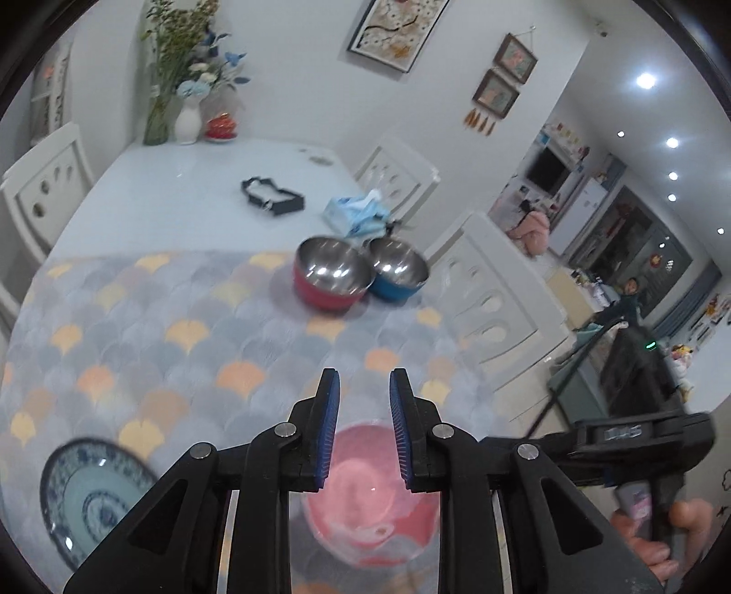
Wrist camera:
### Does the red steel bowl at (331, 279) appear deeper in the image than the tissue pack at (357, 213)? (yes/no)
No

### The fan-patterned mat at (183, 329) or the blue steel bowl at (396, 270): which one is nearer the camera? Tell me briefly.
the fan-patterned mat

### please estimate depth for the bare white table at (183, 183)
Answer in a sentence.
I'd say 21 inches.

### is point (383, 195) more distant from the lens than the pink plate at (370, 498)
(yes/no)
Yes

### Point (169, 294) further away than point (537, 406)? (yes/no)
No

### the depth at point (416, 137)? Tell me briefly.
43 inches from the camera.

